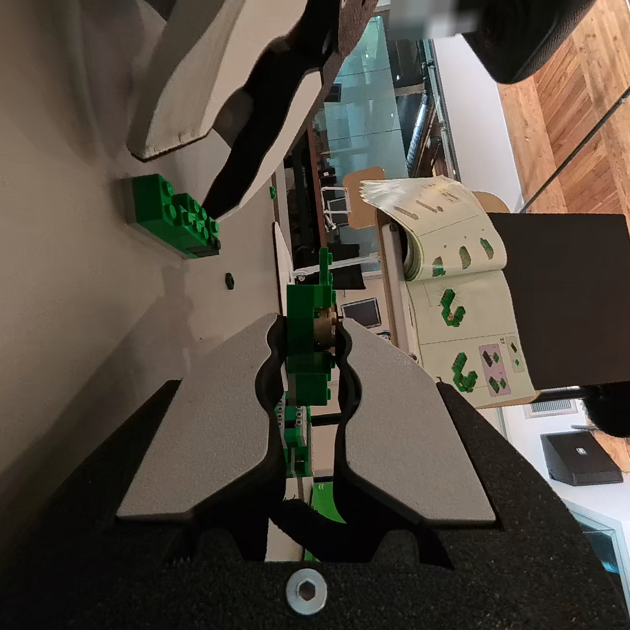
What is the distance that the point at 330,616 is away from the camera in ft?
0.142

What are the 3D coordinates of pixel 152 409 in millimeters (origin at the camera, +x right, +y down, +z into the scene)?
(-39, 23, 82)

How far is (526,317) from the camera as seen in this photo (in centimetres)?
54.6

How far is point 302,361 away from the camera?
0.127 metres

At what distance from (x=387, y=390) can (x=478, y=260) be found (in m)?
0.485

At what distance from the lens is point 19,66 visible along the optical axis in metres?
0.090

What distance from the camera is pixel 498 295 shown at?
0.542m

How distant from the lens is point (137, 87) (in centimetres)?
15.1

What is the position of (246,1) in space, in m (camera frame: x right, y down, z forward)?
(-0.019, -0.086, 0.109)

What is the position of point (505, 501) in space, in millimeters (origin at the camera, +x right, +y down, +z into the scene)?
(35, 35, 63)

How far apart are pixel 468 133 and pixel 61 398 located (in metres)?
5.296

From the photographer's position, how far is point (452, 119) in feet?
15.132

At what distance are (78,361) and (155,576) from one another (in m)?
0.064

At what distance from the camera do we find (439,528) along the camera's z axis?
5.8 cm

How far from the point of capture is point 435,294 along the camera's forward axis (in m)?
0.512
